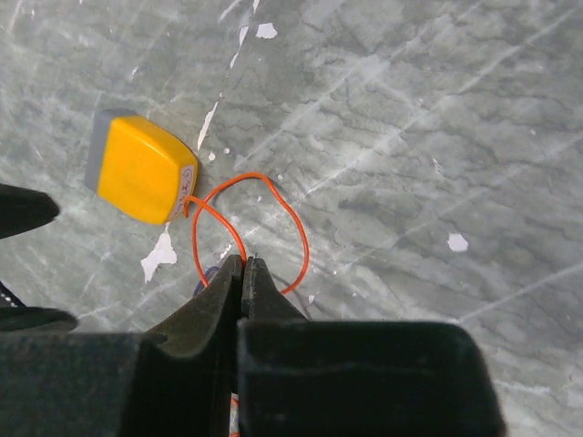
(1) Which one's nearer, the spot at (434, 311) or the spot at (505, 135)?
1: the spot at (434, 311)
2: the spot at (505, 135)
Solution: 2
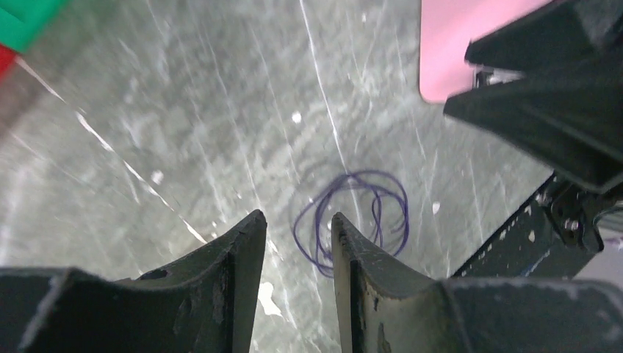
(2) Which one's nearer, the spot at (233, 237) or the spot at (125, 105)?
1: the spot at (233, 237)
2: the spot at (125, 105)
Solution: 1
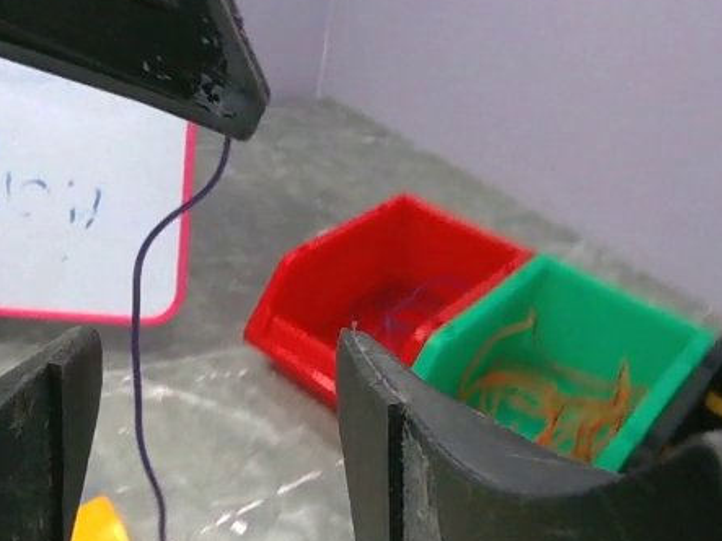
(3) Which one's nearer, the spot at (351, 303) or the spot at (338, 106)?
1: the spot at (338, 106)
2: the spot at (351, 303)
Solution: 2
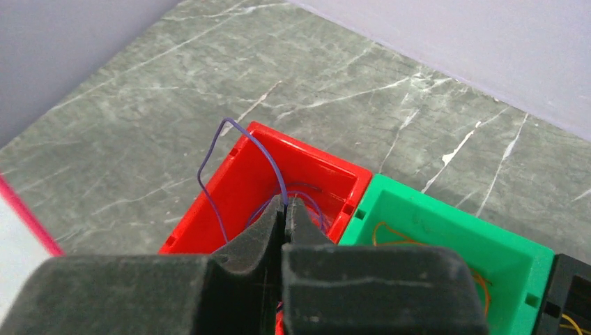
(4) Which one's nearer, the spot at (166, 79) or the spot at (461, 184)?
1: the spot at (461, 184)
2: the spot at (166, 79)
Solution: 1
